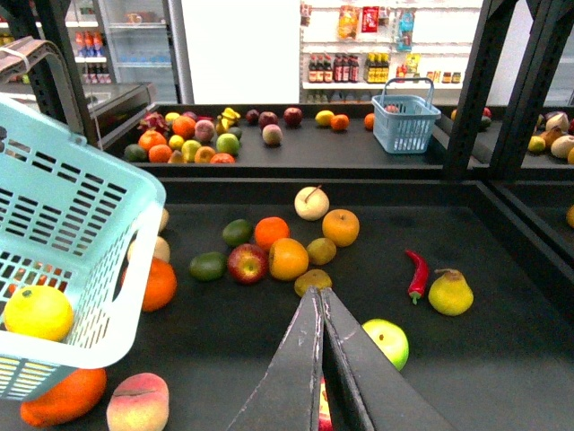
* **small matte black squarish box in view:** No.
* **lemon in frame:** Yes.
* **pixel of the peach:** x=137, y=402
